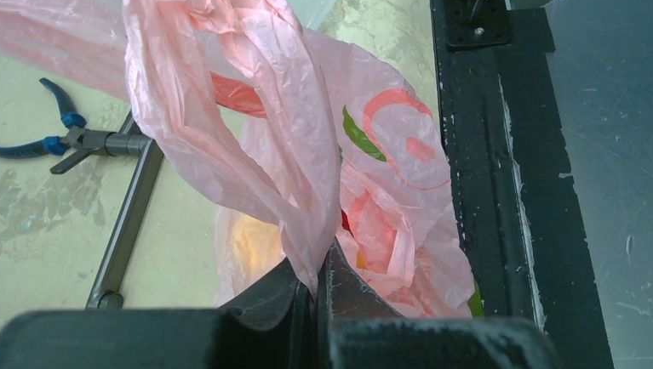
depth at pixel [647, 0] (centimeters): 38.1
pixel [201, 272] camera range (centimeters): 36.1
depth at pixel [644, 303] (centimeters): 27.4
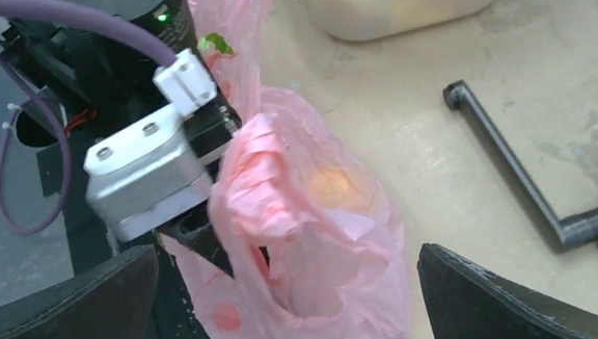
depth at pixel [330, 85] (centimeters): 51.6
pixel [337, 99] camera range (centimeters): 50.6
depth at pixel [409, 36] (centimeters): 53.1
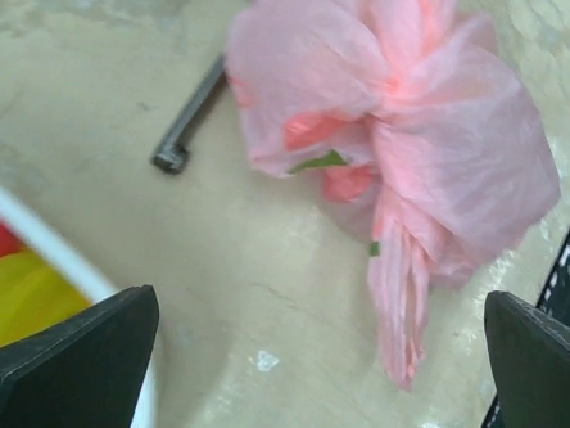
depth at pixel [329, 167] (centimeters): 39.0
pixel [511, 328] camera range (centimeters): 12.0
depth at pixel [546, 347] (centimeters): 10.0
